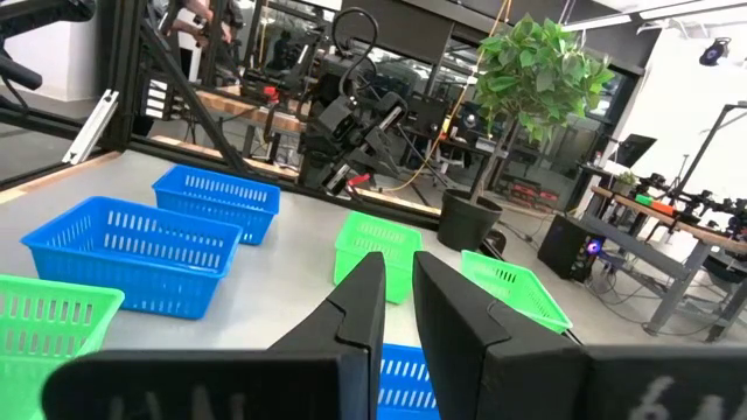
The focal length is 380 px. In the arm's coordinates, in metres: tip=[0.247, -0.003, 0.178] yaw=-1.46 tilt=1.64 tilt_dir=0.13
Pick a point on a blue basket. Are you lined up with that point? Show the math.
Blue basket: pixel (135, 249)
Where the gripper would land, going straight down: below the picture
Gap right in the picture ≈ -0.218 m
Gap up in the picture ≈ 0.277 m
Picture right, in the arm's axes = (cos(yaw), sin(yaw)) = (cos(-1.46), sin(-1.46)) = (0.111, -0.994)
Picture up, in the arm's axes = (-sin(yaw), cos(yaw)) = (0.994, 0.111)
Move = gap right × picture right + gap up × picture up = -0.218 × (0.111, -0.994) + 0.277 × (0.994, 0.111) = (0.251, 0.247) m
Target = tip + move = (0.247, -0.003) + (0.251, 0.247) = (0.498, 0.244) m
Distance to move = √(0.251² + 0.247²) = 0.352 m
Lined up (within 0.02 m)? 0.352 ≥ 0.02, so no
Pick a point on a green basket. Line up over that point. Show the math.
Green basket: pixel (55, 314)
Where the gripper would land, going straight down: below the picture
Gap right in the picture ≈ -0.187 m
Gap up in the picture ≈ 0.125 m
Picture right, in the arm's axes = (cos(yaw), sin(yaw)) = (cos(-1.46), sin(-1.46)) = (0.111, -0.994)
Picture up, in the arm's axes = (-sin(yaw), cos(yaw)) = (0.994, 0.111)
Move = gap right × picture right + gap up × picture up = -0.187 × (0.111, -0.994) + 0.125 × (0.994, 0.111) = (0.103, 0.200) m
Target = tip + move = (0.247, -0.003) + (0.103, 0.200) = (0.350, 0.197) m
Distance to move = √(0.103² + 0.200²) = 0.225 m
Lined up before moving (within 0.02 m)? 0.225 ≥ 0.02, so no
